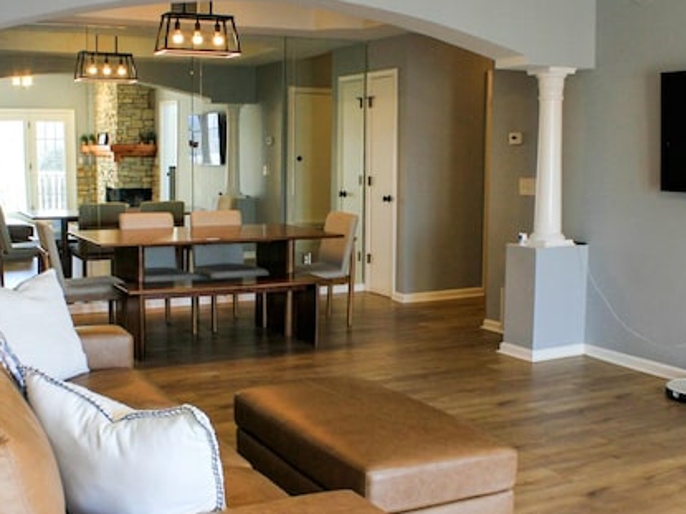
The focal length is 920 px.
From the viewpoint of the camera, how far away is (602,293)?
21.6 ft

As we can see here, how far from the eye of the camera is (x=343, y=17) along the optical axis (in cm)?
861

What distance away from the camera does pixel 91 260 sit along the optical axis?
26.9 ft

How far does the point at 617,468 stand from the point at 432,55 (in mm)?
5515

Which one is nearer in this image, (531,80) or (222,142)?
(531,80)

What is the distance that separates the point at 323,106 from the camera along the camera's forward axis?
377 inches

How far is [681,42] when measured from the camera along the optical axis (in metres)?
5.91

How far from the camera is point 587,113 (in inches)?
261

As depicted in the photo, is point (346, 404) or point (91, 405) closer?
point (91, 405)

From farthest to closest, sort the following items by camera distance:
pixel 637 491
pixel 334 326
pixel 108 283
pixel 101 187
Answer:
pixel 101 187
pixel 334 326
pixel 108 283
pixel 637 491

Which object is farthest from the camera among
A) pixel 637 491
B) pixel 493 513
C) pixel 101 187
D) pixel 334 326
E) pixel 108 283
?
pixel 101 187

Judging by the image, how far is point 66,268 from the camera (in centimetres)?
866

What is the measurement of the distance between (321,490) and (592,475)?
1.64 metres

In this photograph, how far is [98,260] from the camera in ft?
26.9

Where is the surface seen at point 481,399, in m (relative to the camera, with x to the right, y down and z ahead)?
(0.82, 0.84, 5.45)

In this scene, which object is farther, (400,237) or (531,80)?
(400,237)

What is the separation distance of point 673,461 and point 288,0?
11.2 ft

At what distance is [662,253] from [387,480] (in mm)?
3880

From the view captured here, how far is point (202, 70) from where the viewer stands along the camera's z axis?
28.9ft

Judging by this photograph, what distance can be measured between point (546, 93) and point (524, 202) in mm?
1113

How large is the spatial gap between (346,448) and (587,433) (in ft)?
7.21

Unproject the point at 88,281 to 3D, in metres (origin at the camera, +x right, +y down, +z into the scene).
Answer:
(-1.83, 0.18, 6.52)

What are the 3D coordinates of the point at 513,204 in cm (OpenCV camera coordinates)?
(138, -43, 751)
